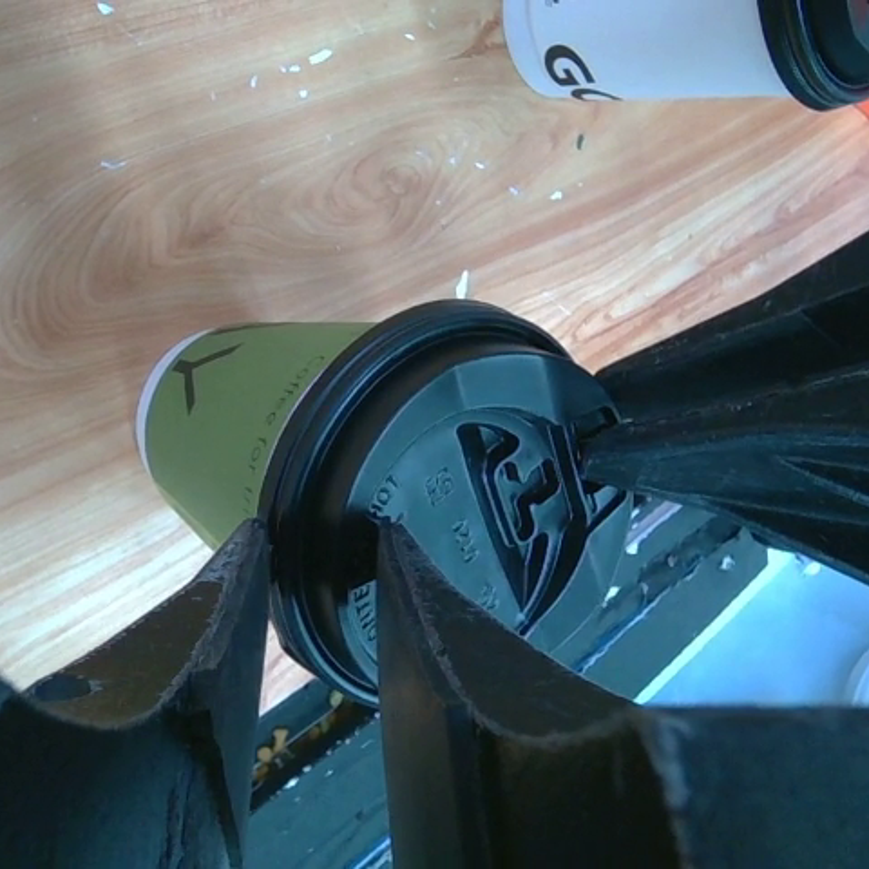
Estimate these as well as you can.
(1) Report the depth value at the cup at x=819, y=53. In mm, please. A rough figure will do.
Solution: 212 millimeters
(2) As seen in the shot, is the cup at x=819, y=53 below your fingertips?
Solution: no
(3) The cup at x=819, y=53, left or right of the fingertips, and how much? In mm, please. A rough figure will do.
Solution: right by 135 millimeters
